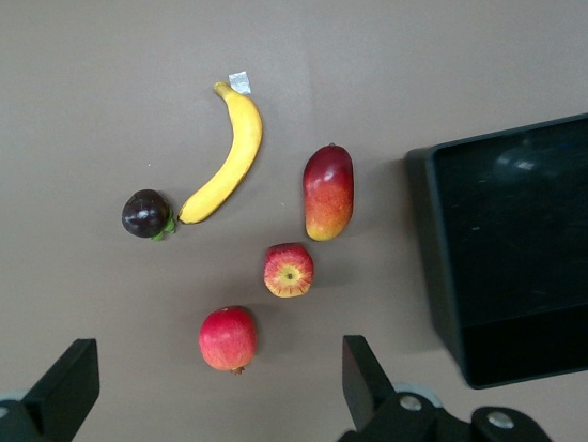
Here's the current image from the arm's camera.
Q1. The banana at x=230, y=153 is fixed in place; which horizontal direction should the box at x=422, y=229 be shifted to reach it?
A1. left

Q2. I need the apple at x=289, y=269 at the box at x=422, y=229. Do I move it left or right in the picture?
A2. right

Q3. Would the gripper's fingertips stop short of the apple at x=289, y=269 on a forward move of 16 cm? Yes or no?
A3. yes

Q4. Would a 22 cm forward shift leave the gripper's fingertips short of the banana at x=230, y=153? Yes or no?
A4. yes

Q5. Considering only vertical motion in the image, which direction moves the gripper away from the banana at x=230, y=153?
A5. down

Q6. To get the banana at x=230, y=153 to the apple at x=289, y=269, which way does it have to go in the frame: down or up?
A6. down

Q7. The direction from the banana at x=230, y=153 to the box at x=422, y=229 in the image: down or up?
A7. down

